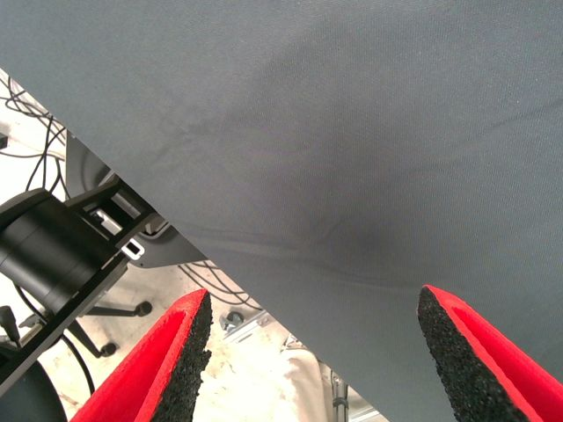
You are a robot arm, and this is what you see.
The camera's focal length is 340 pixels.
Query: Pixel 122,241 nearer to the lens than pixel 297,32? Return JSON.
Result: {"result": false}
Query: Less than 90mm from the camera: is that where pixel 288,40 is? Return JSON.
Result: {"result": false}
Query: How far into the scene is pixel 233,364, counting from the camera (millimeters)? Return JSON.
Result: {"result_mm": 1644}
Query: what is distance of pixel 359,294 to the camera
(Unit: millimeters) Return JSON.
Result: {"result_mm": 254}
Query: Quick one: depth of pixel 262,367 (millimeters)? Return JSON.
Result: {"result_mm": 1618}
Query: Please estimate how far pixel 233,364 lies from pixel 288,40. (Unit: millimeters) Return JSON.
Result: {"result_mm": 1688}
Query: What's the range from the camera to pixel 347,351 (millimeters)? Return JSON.
Result: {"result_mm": 281}
